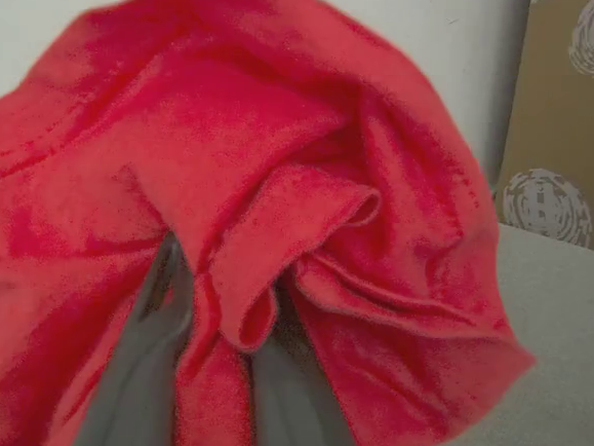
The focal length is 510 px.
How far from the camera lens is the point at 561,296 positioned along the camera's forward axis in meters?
0.633

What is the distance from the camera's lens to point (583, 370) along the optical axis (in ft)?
1.779

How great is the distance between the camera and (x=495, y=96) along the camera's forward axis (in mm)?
1191

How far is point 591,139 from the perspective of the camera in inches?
41.16

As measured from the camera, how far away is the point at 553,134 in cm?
108.0

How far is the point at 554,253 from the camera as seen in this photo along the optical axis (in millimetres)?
701
